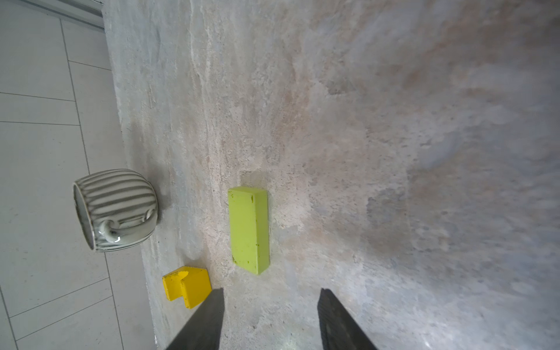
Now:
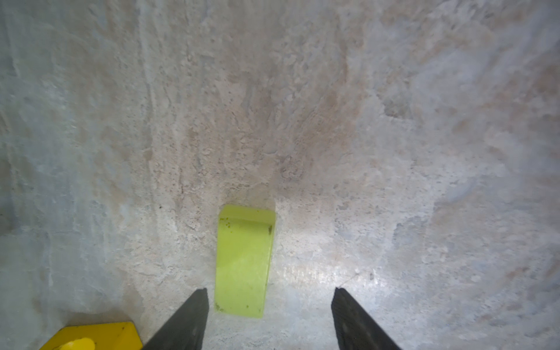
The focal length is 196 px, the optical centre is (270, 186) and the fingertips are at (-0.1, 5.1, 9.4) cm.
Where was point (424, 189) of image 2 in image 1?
[388, 157]
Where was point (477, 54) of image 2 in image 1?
[404, 6]
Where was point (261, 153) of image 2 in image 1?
[254, 147]
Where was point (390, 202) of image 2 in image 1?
[354, 175]
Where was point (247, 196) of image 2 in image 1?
[250, 179]
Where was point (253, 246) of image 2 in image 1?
[245, 212]
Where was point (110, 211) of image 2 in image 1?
[197, 194]
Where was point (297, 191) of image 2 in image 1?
[278, 172]
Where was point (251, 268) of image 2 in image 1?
[246, 230]
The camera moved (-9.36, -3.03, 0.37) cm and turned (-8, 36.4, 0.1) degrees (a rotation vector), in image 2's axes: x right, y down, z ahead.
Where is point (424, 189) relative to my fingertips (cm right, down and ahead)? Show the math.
Match in image 1: (388, 157)
Lens distortion: small
With the camera's turn undone = (388, 157) rotated by (8, -36.4, -0.1) degrees = (253, 134)
Parallax in x = 253 - 424 = -171 px
Pixels from centre = 253 - 270 = -17 px
Depth = (focal length * move right - pixels from centre * move ahead) / parallax = (196 * (-9.36) - (-17) * 0.37) / (-171) = (-1834.56 - (-6.29)) / (-171) = -1828.27 / (-171) = 10.7 cm
Right of the camera = (x - centre x) * depth / focal length = (424 - 270) * 10.7 / 196 = 8.4 cm
Down from the camera = (y - centre y) * depth / focal length = (189 - 186) * 10.7 / 196 = 0.2 cm
Offset = (right, down, depth) - fingertips = (8.4, 0.2, 10.7) - (-0.1, 5.1, 9.4) = (8.5, -4.9, 1.3) cm
Between the fingers? no
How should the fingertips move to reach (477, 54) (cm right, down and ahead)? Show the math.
Match in image 1: (404, 6)
Lens distortion: small
With the camera's turn undone = (404, 6) rotated by (8, -36.4, -0.1) degrees = (269, -8)
Parallax in x = 269 - 477 = -208 px
Pixels from centre = 269 - 270 = -1 px
Depth = (focal length * move right - pixels from centre * move ahead) / parallax = (196 * (-9.36) - (-1) * 0.37) / (-208) = (-1834.56 - (-0.37)) / (-208) = -1834.19 / (-208) = 8.8 cm
Right of the camera ≈ 9.2 cm
Down from the camera ≈ -5.6 cm
Offset = (right, down, depth) - fingertips = (9.2, -5.6, 8.8) - (-0.1, 5.1, 9.4) = (9.3, -10.7, -0.6) cm
Between the fingers? no
